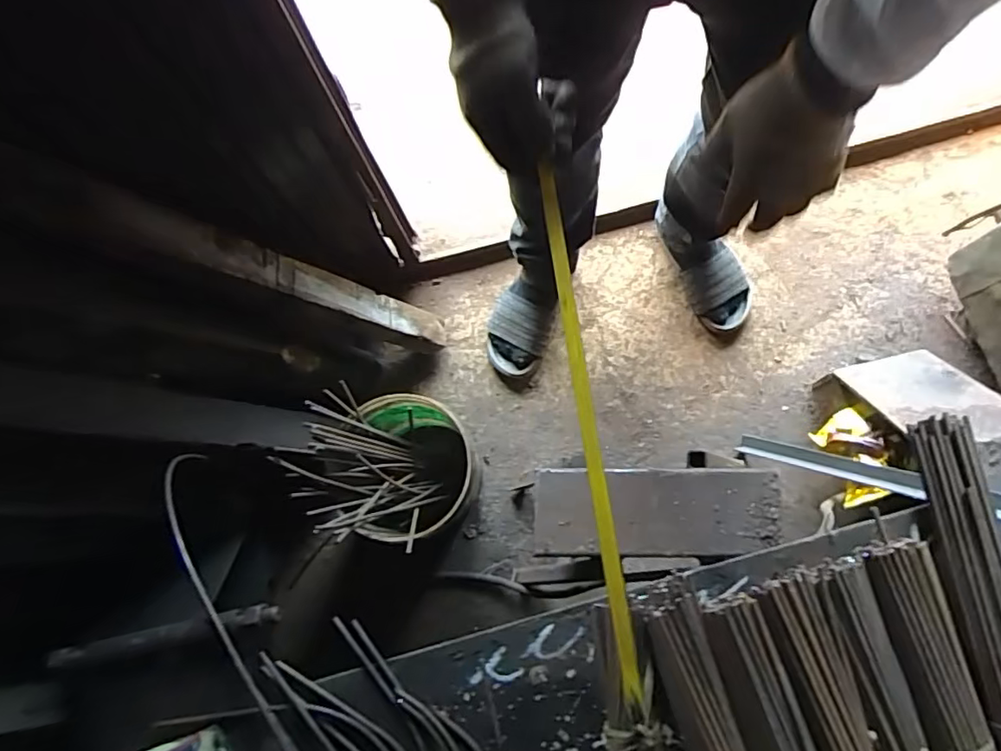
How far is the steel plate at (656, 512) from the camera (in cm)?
65.5
